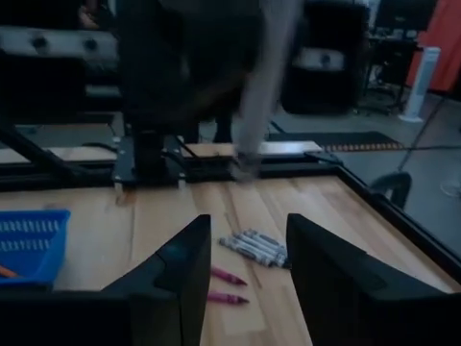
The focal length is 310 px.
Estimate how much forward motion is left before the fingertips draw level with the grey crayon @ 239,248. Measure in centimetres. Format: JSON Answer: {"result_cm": 25.1}
